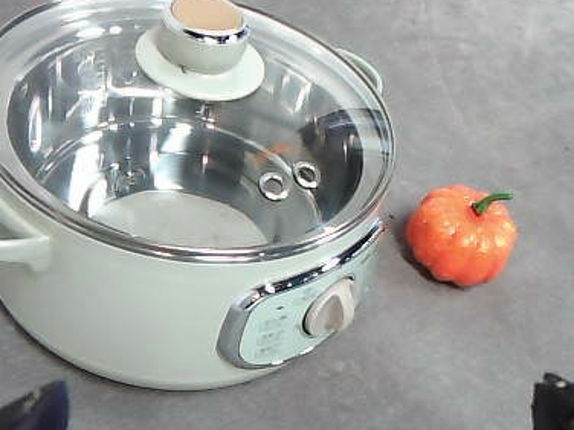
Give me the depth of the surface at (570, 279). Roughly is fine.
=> That's 23 inches.
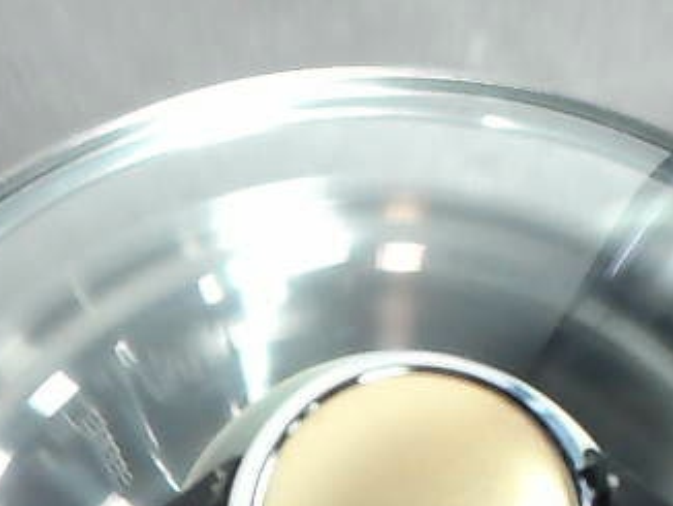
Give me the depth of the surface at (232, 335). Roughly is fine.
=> That's 9 inches.
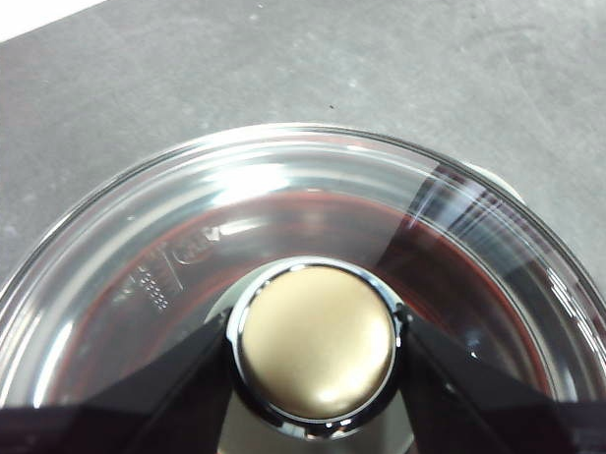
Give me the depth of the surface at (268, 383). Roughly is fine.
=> That's 4 inches.
